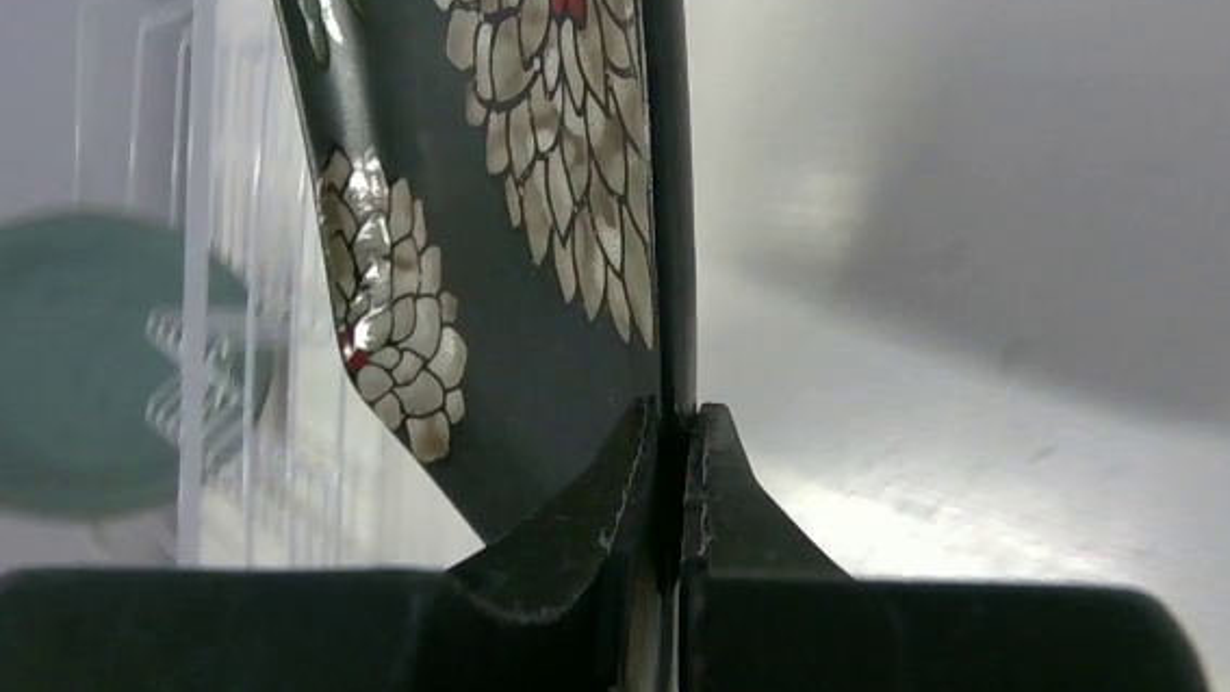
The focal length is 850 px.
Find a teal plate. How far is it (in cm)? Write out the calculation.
Location: (83, 274)
Endpoints: (92, 213), (92, 515)
Size in pixels = 515 − 213 = 302 px
Actual size ≈ 20.2 cm
Distance = focal length × actual size ÷ size in pixels = 850 × 20.2 ÷ 302 = 56.9 cm
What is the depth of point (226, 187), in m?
0.76
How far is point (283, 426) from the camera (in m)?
0.67
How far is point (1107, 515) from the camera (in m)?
0.24
